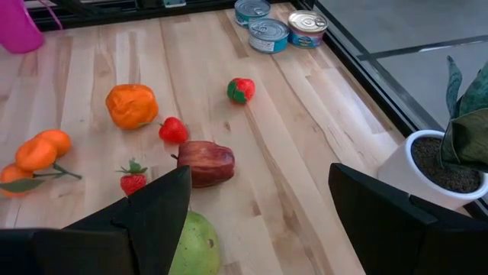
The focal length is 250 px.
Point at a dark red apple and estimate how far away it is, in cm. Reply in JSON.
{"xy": [209, 159], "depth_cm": 30.9}
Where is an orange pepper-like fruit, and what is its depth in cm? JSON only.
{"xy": [131, 103], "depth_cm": 35.8}
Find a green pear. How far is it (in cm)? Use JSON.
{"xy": [197, 255], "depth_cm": 23.3}
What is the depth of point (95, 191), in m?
0.336
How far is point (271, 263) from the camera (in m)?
0.292
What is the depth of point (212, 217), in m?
0.322
